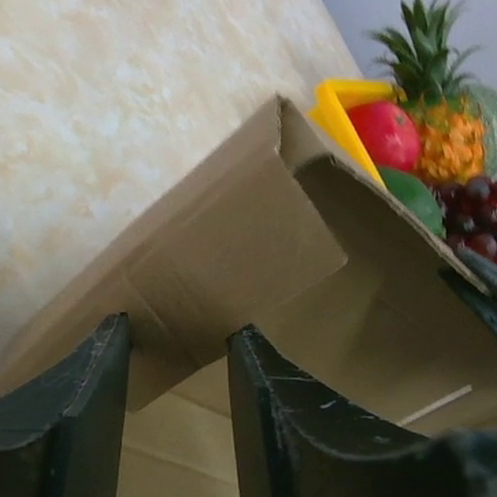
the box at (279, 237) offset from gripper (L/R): right by 2.5 cm
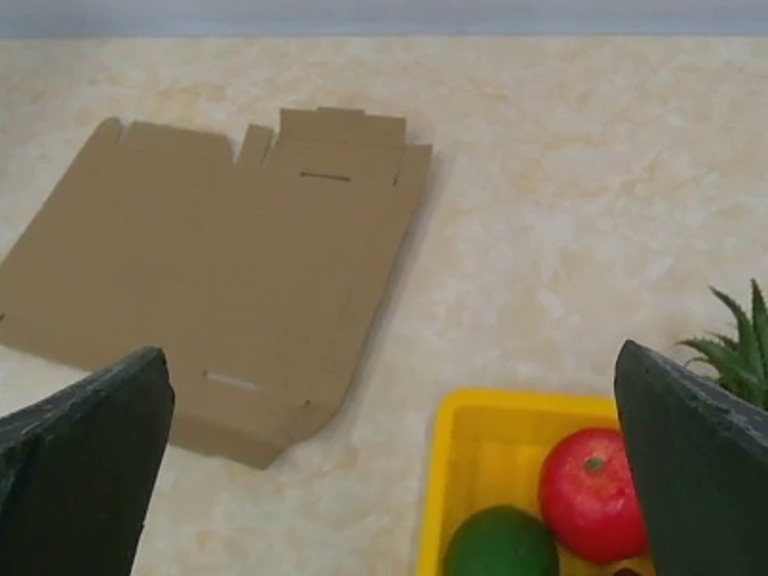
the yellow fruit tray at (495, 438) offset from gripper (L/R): right by 6.0 cm
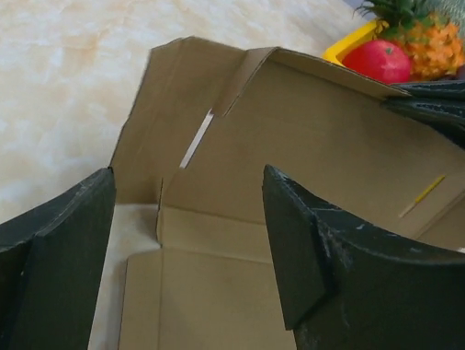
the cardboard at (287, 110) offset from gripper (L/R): right by 5.8 cm
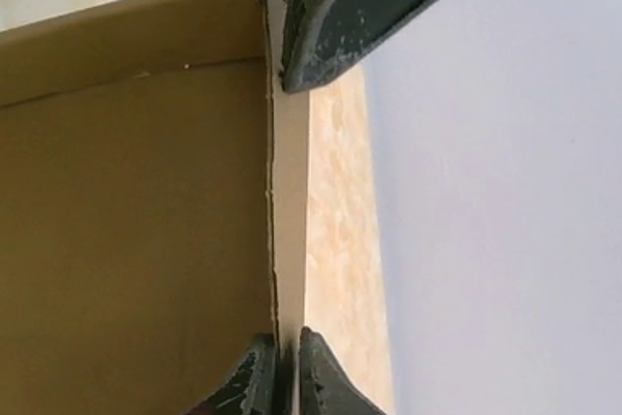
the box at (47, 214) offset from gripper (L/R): left by 7.5 cm
